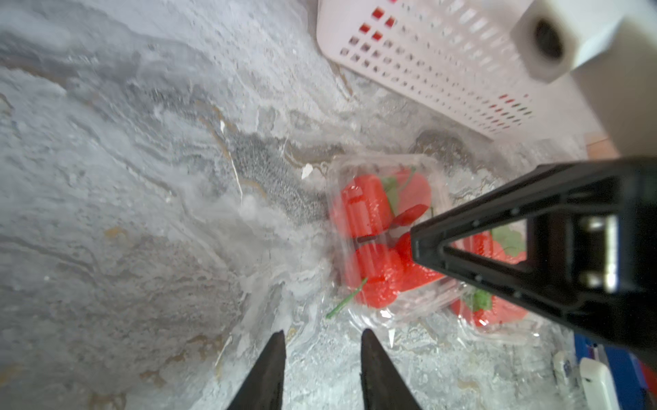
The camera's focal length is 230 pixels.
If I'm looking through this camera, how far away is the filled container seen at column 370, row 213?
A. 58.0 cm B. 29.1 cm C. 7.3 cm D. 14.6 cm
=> D.
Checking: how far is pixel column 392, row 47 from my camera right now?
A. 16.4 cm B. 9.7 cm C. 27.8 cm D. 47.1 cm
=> A.
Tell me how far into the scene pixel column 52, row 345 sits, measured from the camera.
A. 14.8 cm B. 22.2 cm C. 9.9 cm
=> C.
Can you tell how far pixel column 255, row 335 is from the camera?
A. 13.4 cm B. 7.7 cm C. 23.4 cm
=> A.
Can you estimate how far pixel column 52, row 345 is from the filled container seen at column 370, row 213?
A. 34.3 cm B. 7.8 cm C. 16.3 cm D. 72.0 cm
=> C.
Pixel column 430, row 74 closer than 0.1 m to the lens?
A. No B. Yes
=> A.
